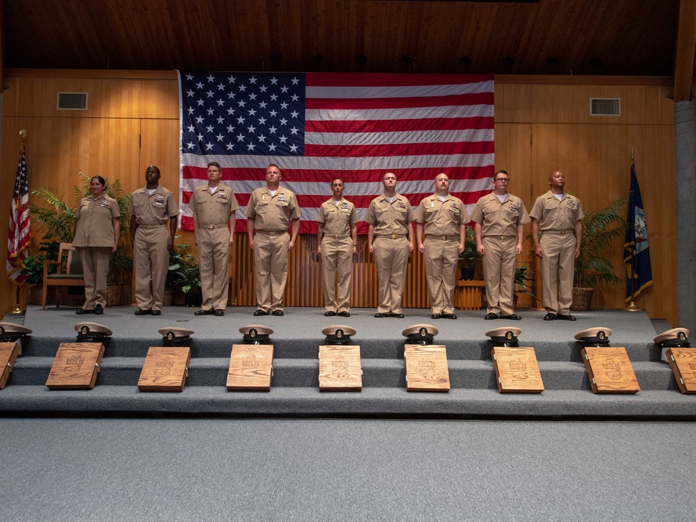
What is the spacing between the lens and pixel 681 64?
24.3 feet

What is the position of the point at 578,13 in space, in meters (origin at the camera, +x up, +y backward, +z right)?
(3.20, -7.43, 2.98)

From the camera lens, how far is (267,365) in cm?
393

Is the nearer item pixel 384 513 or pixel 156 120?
pixel 384 513

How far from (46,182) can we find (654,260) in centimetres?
834

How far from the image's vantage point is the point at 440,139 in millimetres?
7757

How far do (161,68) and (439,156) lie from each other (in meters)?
4.11

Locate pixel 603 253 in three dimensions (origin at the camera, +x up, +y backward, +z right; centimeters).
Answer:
(10, -784, 348)

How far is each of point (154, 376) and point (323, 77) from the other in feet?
17.4

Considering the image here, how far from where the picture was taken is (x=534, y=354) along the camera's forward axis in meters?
4.02

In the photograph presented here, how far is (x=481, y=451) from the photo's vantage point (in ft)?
9.75

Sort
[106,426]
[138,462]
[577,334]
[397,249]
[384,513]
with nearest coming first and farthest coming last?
1. [384,513]
2. [138,462]
3. [106,426]
4. [577,334]
5. [397,249]

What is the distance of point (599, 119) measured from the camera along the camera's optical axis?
314 inches

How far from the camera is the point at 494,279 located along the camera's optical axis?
6.05m

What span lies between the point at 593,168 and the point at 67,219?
7.06m

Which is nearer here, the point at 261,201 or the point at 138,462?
the point at 138,462

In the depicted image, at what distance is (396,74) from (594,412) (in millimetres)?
5563

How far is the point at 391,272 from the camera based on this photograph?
242 inches

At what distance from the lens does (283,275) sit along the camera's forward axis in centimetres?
613

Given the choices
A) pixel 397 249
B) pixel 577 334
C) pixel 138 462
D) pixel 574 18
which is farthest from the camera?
pixel 574 18

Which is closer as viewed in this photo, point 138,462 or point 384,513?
point 384,513

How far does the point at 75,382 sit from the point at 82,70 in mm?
5615

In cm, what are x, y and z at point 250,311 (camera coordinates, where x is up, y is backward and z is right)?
(-60, -674, -116)
